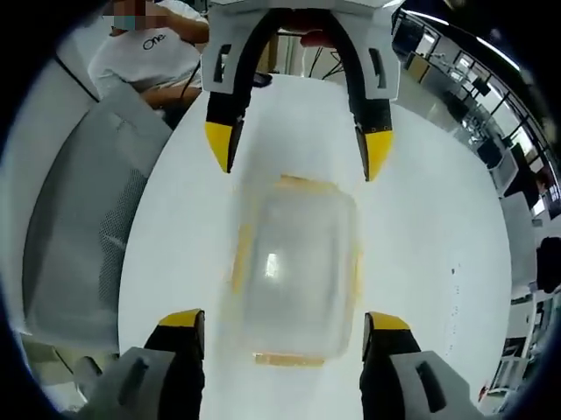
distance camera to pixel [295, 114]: 32.6cm.
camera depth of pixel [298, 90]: 36.2cm.
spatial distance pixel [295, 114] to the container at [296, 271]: 30.1cm.
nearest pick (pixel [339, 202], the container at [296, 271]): The container at [296, 271].
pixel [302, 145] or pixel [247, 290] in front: Pixel [247, 290].
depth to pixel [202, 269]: 21.8cm.
